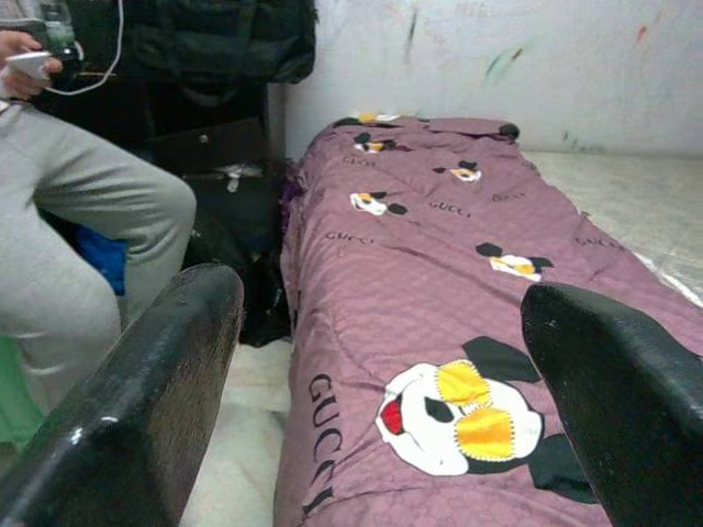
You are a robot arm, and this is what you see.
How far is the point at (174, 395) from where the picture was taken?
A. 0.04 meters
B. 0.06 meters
B
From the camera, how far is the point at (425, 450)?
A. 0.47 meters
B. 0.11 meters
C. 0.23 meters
A
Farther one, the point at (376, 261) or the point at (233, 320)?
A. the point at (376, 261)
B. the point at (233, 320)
A
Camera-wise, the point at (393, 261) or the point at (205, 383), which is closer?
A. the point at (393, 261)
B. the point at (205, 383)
B
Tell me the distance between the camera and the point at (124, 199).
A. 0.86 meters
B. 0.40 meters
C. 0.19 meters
A
